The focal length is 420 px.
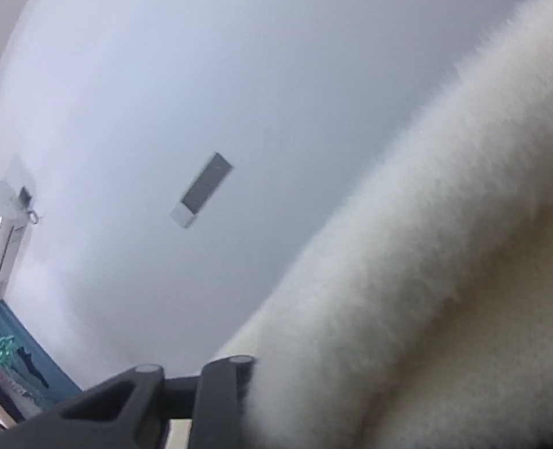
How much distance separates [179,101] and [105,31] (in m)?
0.50

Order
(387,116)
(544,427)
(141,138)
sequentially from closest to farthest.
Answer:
(544,427), (387,116), (141,138)

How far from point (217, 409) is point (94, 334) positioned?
2358 millimetres

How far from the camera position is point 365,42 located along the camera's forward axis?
1.33 metres

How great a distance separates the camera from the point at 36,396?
170.7cm

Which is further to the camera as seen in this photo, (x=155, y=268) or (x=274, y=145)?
(x=155, y=268)

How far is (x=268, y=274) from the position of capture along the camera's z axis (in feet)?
5.62

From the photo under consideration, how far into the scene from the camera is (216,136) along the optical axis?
5.245ft

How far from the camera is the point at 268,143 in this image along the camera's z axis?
1.55 m

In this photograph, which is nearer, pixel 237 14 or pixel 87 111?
pixel 237 14

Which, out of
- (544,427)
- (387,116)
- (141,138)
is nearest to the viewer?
(544,427)

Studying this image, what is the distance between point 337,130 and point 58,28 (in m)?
1.39

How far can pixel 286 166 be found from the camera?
5.094 feet

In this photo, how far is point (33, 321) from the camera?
2271 mm

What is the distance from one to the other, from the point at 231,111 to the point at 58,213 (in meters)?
1.07

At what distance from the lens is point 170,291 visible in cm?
189.1

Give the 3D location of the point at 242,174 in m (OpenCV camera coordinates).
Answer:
(-0.133, -0.191, 1.617)

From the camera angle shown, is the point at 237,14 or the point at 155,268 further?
the point at 155,268

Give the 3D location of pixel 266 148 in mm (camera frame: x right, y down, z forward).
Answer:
(-41, -278, 1557)

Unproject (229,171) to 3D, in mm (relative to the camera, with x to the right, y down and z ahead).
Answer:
(-180, -204, 1627)

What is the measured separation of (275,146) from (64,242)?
1.23 m

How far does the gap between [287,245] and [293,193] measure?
0.21 meters

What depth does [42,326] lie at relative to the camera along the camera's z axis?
2259 mm
